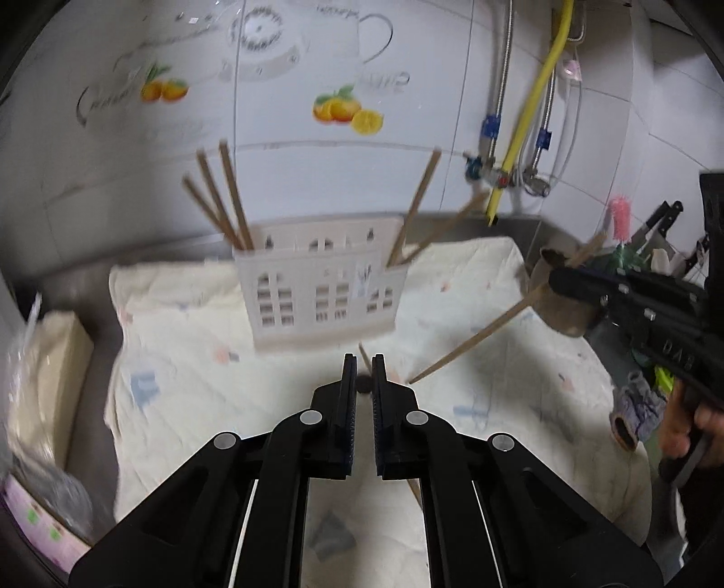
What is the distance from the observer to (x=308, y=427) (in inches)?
2.91

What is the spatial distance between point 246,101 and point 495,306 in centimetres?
48.8

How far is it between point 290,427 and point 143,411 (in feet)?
0.938

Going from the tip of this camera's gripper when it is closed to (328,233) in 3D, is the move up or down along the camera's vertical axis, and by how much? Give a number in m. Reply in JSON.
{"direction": "up", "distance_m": 0.103}

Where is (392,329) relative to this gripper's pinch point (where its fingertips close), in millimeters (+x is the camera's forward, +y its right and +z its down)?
(250, 39, 16)

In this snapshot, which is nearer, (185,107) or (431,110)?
(185,107)

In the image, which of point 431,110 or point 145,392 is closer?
point 145,392

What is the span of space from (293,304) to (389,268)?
0.112 meters

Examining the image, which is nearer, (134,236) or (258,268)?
(258,268)

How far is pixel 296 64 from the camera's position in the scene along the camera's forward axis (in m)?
0.246

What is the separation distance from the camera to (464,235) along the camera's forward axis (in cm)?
48.9

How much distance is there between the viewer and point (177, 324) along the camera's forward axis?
317mm

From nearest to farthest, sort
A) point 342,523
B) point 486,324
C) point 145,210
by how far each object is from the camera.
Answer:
point 342,523 < point 145,210 < point 486,324

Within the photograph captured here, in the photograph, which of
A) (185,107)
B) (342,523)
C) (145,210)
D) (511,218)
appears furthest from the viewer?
(511,218)

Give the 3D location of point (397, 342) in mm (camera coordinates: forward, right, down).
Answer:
(366, 44, 67)

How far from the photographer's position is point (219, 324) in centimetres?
34.0

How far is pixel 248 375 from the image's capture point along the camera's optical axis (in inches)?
11.59

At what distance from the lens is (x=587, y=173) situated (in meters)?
0.422

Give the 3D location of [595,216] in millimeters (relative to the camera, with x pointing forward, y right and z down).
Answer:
(438, 507, -165)

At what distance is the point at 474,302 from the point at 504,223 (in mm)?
199

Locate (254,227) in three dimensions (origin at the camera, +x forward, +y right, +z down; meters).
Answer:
(0.286, -0.122, -0.071)

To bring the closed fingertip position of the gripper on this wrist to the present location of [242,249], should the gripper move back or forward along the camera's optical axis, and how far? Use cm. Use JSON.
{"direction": "forward", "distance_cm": 11.1}

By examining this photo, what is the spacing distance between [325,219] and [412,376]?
9.81 inches

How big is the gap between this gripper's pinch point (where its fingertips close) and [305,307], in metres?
0.181

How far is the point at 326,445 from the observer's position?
0.069 meters

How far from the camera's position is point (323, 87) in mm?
279

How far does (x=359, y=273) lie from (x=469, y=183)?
12.14 inches
